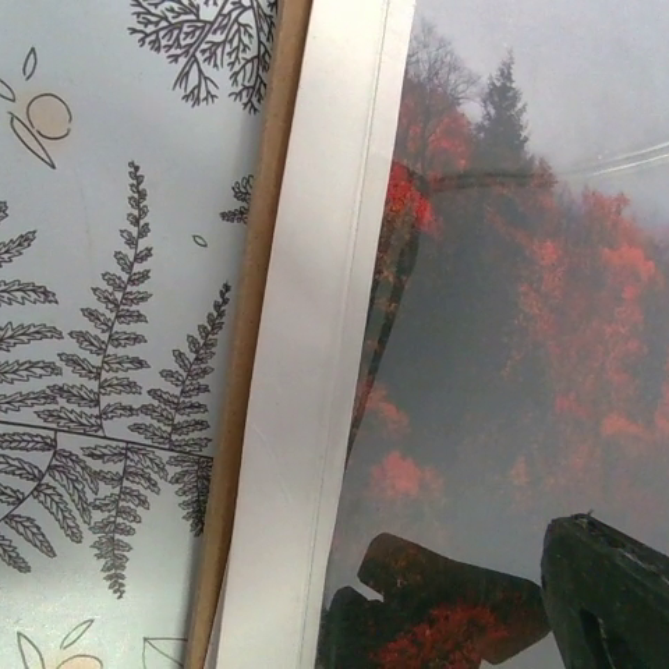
Prompt: How far is it, along the gripper's heading, from the fingertips to the thin brown backing board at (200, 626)? Report lengths in centimetres. Digits only.
Response: 1.3

Prompt: If I want the jaws centered on the thin brown backing board vertically in the wrist view, how far up or down do I go? Report lengths in centimetres.
Response: down by 3.3

Prompt: Relative to the hand, does the thin brown backing board fall on the left or right?
Response: left

